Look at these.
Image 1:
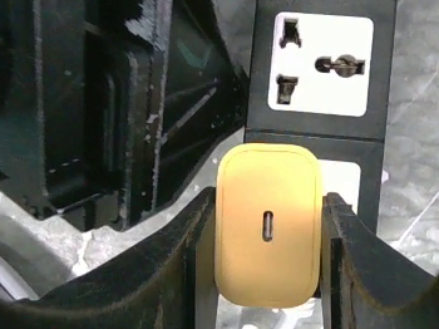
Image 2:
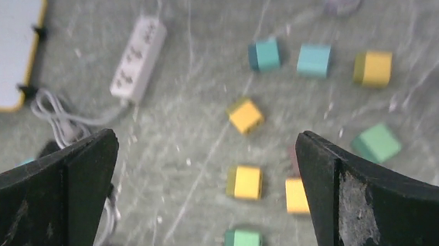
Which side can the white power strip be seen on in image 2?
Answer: left
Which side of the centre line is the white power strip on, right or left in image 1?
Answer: right
